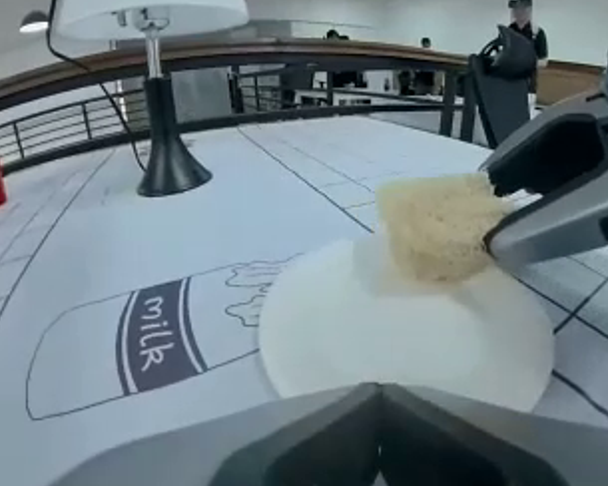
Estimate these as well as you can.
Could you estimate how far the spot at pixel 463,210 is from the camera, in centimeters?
15.8
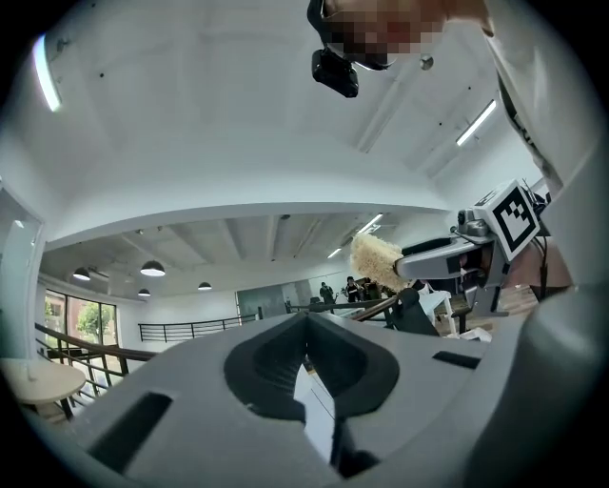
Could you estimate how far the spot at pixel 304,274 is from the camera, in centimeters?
692.7
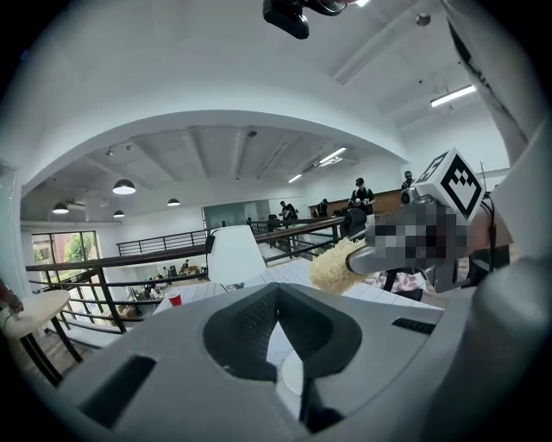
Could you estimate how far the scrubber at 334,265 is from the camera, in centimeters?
14.2
